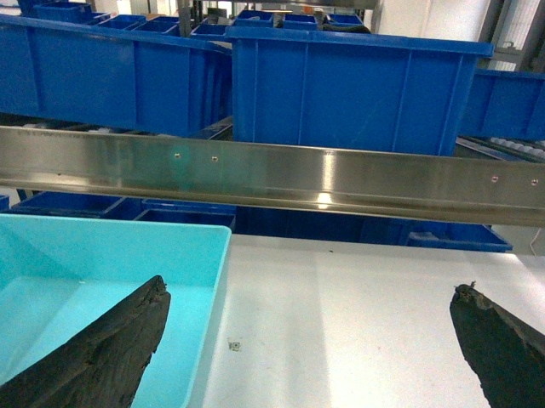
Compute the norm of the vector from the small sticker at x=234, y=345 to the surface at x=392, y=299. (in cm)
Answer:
Around 23.4 cm.
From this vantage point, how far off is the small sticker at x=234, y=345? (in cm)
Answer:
40.4 cm from the camera.
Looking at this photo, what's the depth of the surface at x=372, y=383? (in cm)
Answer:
Maybe 37.3 cm.
